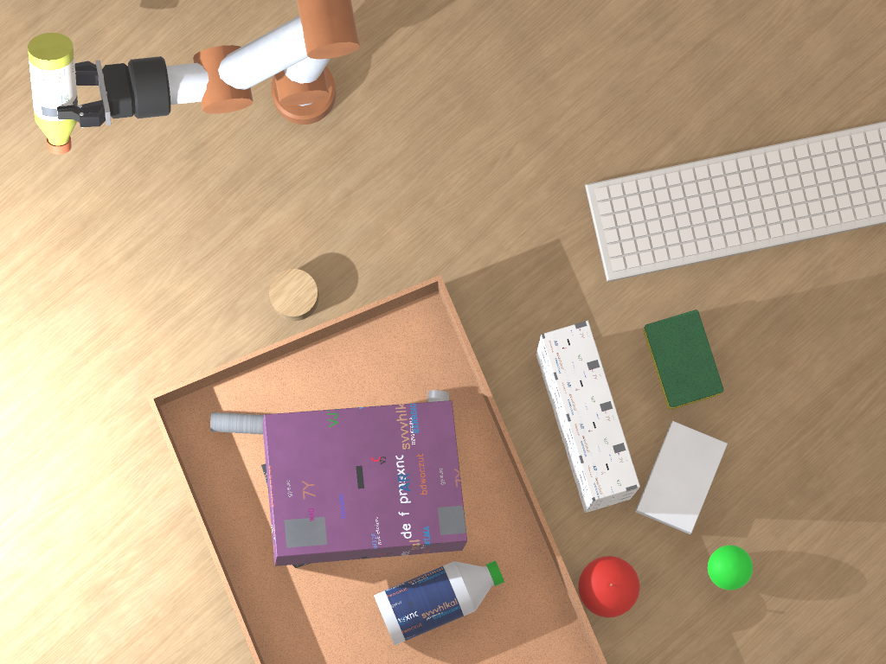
**Question:** What is the distance between the camera and the sponge at (x=683, y=360)? Report lengths in m.
**Answer:** Its depth is about 3.20 meters.

**Question:** In this picture, how far from the camera is the box at (x=587, y=417)? Report lengths in m.
**Answer:** Somewhere near 3.04 meters.

**Question:** How far back from the lens is the keyboard at (x=741, y=201)? Report lengths in m.
**Answer:** About 3.24 meters.

**Question:** Checking: how far is the keyboard at (x=741, y=201) from the box at (x=587, y=417)? Report lengths in m.
**Answer:** Around 0.40 meters.

